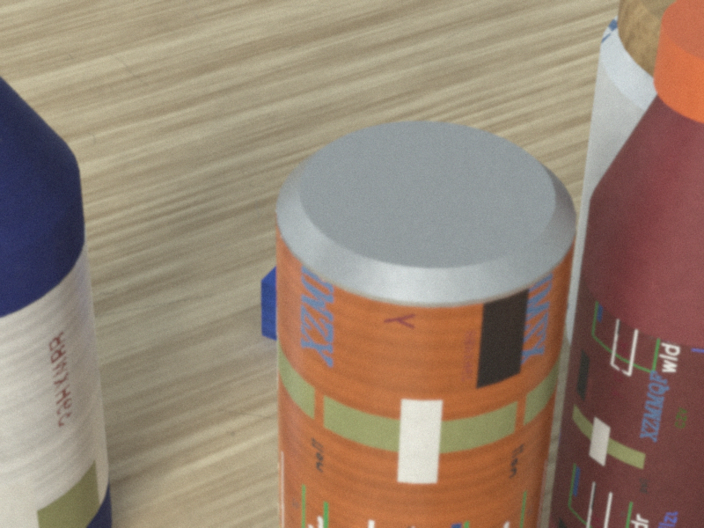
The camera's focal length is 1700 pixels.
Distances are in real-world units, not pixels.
Going straight from pixel (653, 257) to pixel (560, 519) covers 8.6 centimetres.
In camera coordinates, pixel (560, 519) has a depth of 39.4 centimetres.
In the depth comparison of pixel (212, 383) and pixel (406, 473), the closer one is pixel (406, 473).
Checking pixel (343, 433) against pixel (157, 182), the one with less depth is pixel (343, 433).
